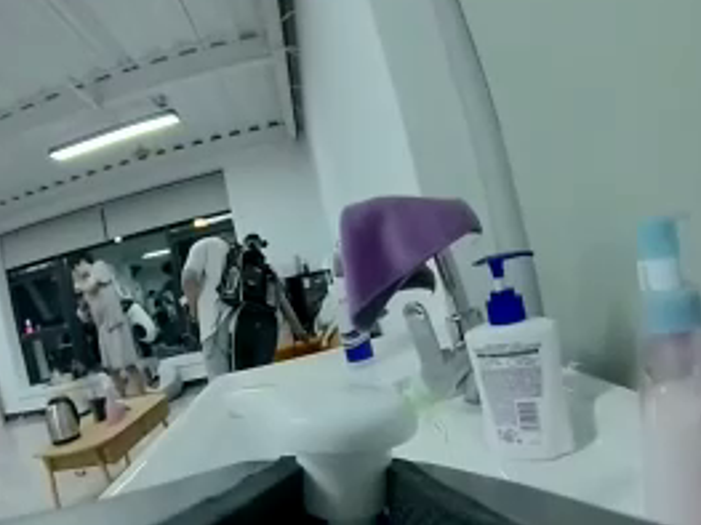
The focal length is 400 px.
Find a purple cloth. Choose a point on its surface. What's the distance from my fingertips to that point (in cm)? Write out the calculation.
Where the fingertips would meet: at (329, 451), depth ≈ 10.7 cm
Purple cloth: at (393, 238), depth ≈ 44.8 cm
Forward = object depth - fingertip depth = 44.8 - 10.7 = 34.1 cm
Right of the fingertips ≈ 5.1 cm
Down from the fingertips ≈ -8.0 cm
Distance = sqrt(forward^2 + right^2 + down^2) = sqrt(34.1^2 + 5.1^2 + (-8.0)^2) = 35.4 cm
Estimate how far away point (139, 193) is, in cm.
365.0
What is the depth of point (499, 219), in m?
0.740
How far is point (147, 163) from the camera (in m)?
3.653
